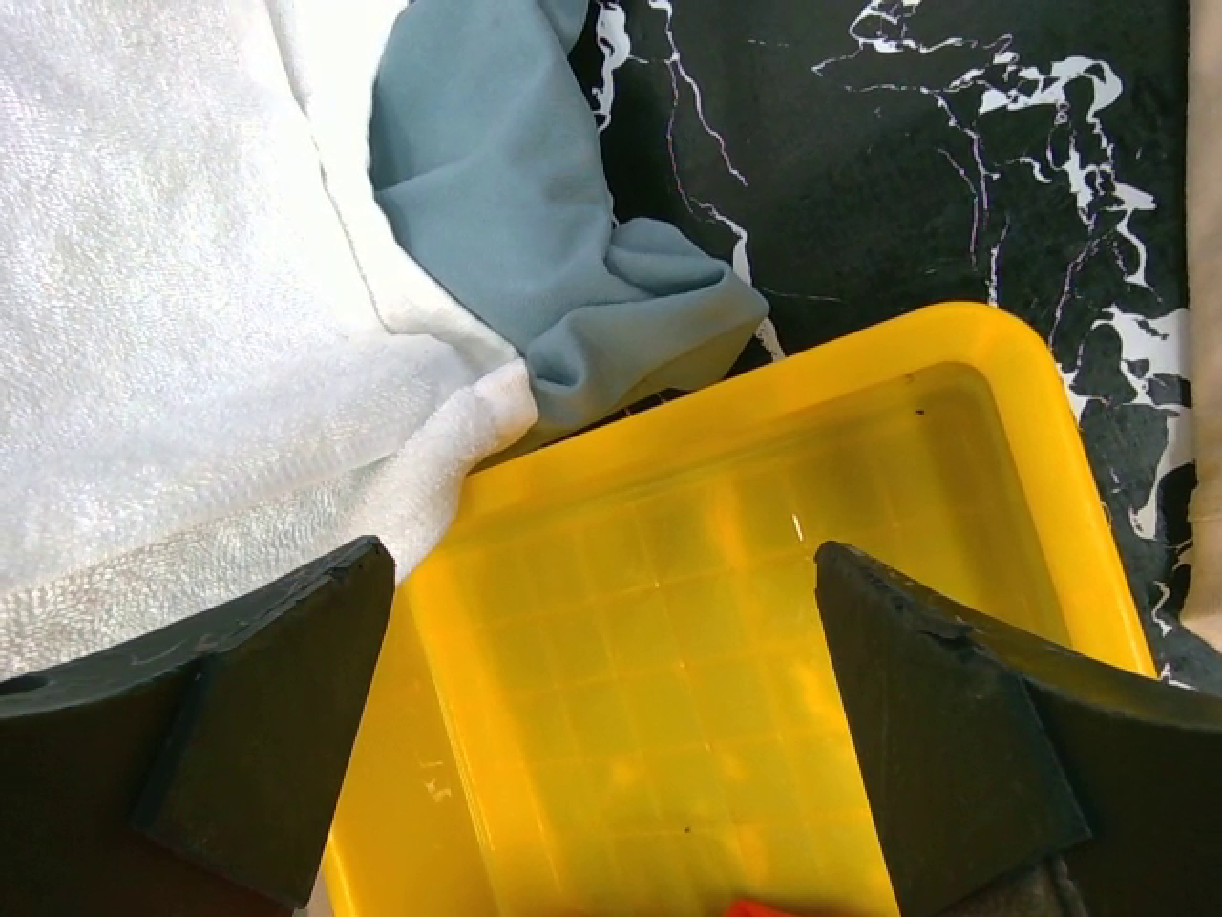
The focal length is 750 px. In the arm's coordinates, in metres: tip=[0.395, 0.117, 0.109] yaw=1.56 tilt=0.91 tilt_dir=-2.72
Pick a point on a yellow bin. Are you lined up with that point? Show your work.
Yellow bin: at (604, 730)
Spot straight below the gripper: (747, 513)
Gap right in the picture: about -0.050 m
Gap up in the picture: about -0.082 m
Picture right, in the arm's axes = (cos(yaw), sin(yaw)) = (cos(1.56), sin(1.56)) = (0.011, 1.000)
Picture up, in the arm's axes = (-sin(yaw), cos(yaw)) = (-1.000, 0.011)
Move = gap right * picture right + gap up * picture up = -0.050 * (0.011, 1.000) + (-0.082) * (-1.000, 0.011) = (0.081, -0.051) m
Target = tip + move = (0.395, 0.117) + (0.081, -0.051) = (0.476, 0.066) m
Distance to move = sqrt(0.081^2 + (-0.051)^2) = 0.096 m
Lined up (within 0.02 m)? 0.096 >= 0.02, so no
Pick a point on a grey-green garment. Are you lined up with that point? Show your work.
Grey-green garment: at (617, 314)
Spot straight below the gripper: (747, 513)
Gap right in the picture: about -0.023 m
Gap up in the picture: about 0.056 m
Picture right, in the arm's axes = (cos(yaw), sin(yaw)) = (cos(1.56), sin(1.56)) = (0.011, 1.000)
Picture up, in the arm's axes = (-sin(yaw), cos(yaw)) = (-1.000, 0.011)
Move = gap right * picture right + gap up * picture up = -0.023 * (0.011, 1.000) + 0.056 * (-1.000, 0.011) = (-0.056, -0.022) m
Target = tip + move = (0.395, 0.117) + (-0.056, -0.022) = (0.339, 0.095) m
Distance to move = sqrt((-0.056)^2 + (-0.022)^2) = 0.060 m
Lined up (within 0.02 m)? 0.060 >= 0.02, so no
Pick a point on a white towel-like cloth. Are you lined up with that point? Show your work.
White towel-like cloth: at (243, 390)
Spot straight below the gripper: (747, 513)
Gap right in the picture: about -0.118 m
Gap up in the picture: about 0.035 m
Picture right, in the arm's axes = (cos(yaw), sin(yaw)) = (cos(1.56), sin(1.56)) = (0.011, 1.000)
Picture up, in the arm's axes = (-sin(yaw), cos(yaw)) = (-1.000, 0.011)
Move = gap right * picture right + gap up * picture up = -0.118 * (0.011, 1.000) + 0.035 * (-1.000, 0.011) = (-0.036, -0.118) m
Target = tip + move = (0.395, 0.117) + (-0.036, -0.118) = (0.359, -0.001) m
Distance to move = sqrt((-0.036)^2 + (-0.118)^2) = 0.123 m
Lined up (within 0.02 m)? 0.123 >= 0.02, so no
